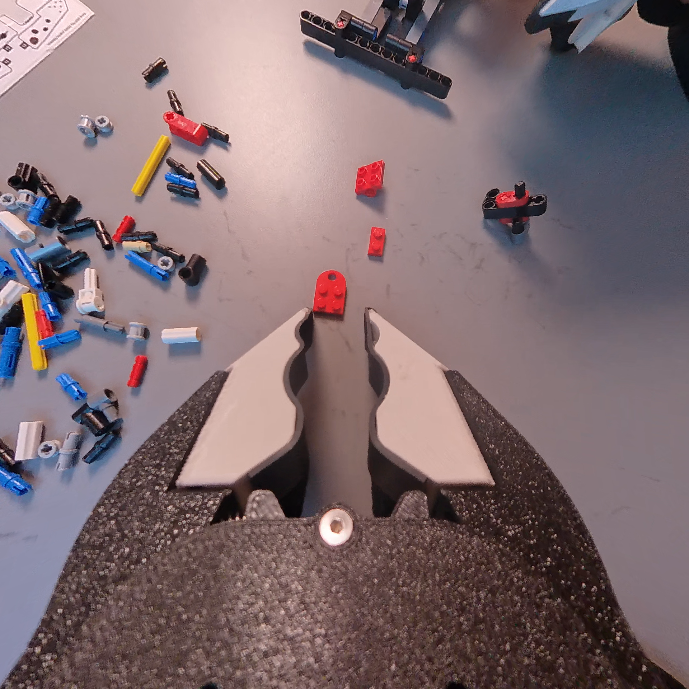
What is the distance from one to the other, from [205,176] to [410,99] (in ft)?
0.454

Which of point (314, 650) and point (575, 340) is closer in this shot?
point (314, 650)

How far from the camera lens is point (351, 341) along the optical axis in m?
0.154

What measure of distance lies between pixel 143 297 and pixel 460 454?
0.538ft

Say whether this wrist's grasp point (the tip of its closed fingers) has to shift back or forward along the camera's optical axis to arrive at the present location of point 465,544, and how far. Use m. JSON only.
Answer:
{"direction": "back", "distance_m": 0.103}

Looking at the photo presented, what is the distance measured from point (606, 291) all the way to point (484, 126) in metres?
0.127

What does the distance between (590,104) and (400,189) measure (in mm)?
150

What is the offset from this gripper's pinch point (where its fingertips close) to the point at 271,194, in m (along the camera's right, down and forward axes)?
(-0.042, -0.072, 0.015)

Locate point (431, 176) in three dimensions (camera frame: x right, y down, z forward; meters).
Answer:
(0.053, -0.103, 0.177)

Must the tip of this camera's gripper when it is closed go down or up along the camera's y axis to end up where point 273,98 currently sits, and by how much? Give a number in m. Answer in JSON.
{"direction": "up", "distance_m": 0.138}

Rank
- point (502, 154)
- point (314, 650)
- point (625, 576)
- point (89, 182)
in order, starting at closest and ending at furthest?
point (314, 650) < point (625, 576) < point (89, 182) < point (502, 154)

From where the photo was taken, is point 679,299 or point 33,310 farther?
point 679,299

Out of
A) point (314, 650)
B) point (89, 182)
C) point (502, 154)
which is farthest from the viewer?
point (502, 154)

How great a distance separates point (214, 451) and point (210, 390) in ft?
0.076

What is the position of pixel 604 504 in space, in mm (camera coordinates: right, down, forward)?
(131, 80, 145)

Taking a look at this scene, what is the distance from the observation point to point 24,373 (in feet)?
0.456

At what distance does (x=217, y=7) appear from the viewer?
0.190 meters

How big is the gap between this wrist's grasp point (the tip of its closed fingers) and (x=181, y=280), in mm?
89

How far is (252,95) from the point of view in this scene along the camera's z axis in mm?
179

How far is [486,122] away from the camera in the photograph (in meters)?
0.187

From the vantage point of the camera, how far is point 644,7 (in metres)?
0.137

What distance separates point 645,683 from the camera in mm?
39

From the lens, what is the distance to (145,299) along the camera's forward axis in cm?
15.0

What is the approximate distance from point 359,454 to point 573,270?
163mm

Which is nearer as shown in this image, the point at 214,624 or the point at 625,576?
the point at 214,624

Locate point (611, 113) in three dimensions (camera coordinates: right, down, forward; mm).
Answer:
(180, -155, 195)

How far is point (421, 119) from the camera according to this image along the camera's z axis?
18.4 cm
